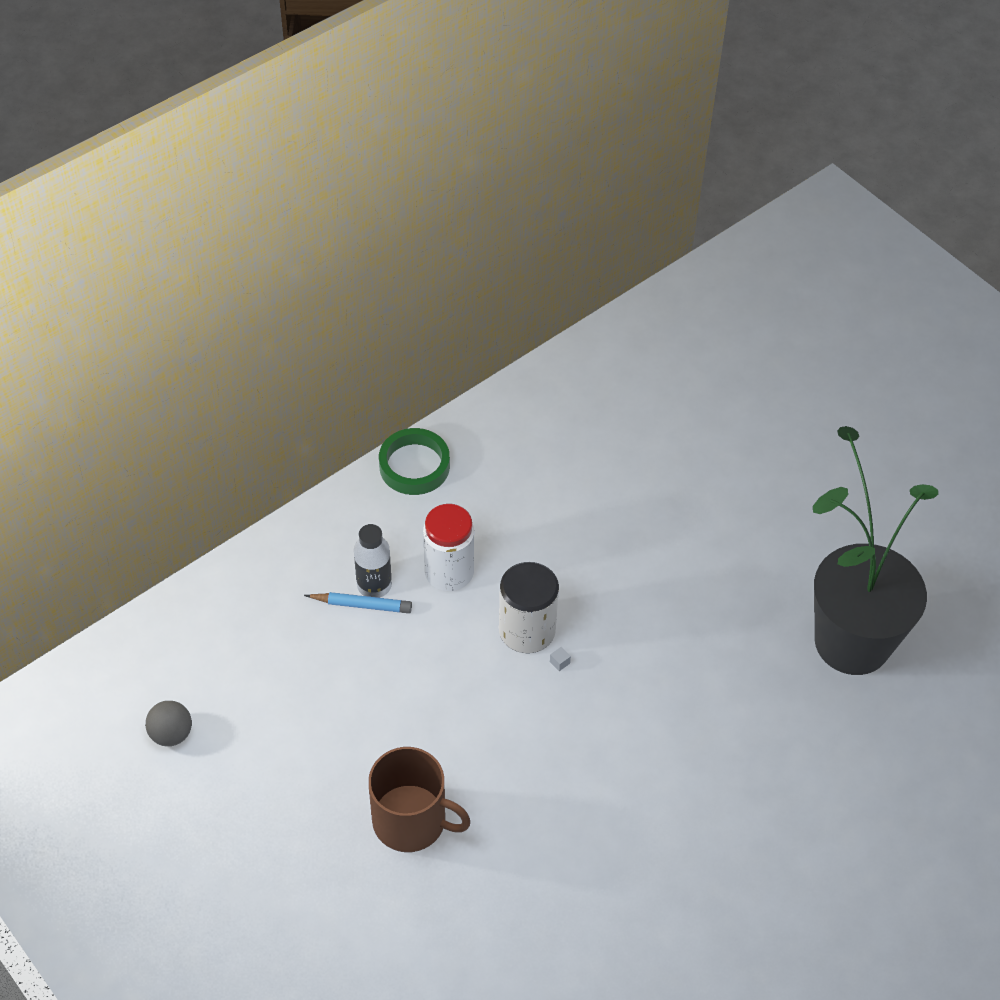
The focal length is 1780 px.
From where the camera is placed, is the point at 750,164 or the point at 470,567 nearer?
the point at 470,567

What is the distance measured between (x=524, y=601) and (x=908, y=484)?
1.995 feet

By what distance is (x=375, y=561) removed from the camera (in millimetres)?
2277

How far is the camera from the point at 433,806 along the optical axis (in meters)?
2.07

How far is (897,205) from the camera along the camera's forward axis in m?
3.96

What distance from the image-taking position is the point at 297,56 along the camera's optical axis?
2275 mm

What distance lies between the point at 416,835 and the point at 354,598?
360 millimetres

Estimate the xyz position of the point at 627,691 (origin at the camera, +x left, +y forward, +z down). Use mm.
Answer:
(-162, 2270, 244)

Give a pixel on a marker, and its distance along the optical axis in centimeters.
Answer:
(363,602), 232.3 centimeters

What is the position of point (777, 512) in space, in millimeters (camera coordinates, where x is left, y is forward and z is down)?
(-379, 2435, 17)

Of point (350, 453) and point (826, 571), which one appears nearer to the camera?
point (826, 571)

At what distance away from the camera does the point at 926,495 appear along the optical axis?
83.79 inches

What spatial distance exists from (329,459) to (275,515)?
550 millimetres

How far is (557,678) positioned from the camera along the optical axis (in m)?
2.28

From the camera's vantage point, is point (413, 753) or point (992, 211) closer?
point (413, 753)

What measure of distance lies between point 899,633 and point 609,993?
558 mm

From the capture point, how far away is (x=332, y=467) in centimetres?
298.4

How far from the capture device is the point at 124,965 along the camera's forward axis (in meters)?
2.05

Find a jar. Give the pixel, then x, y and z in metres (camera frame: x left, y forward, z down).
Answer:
[448, 547], at (0.066, 2.270, 0.060)
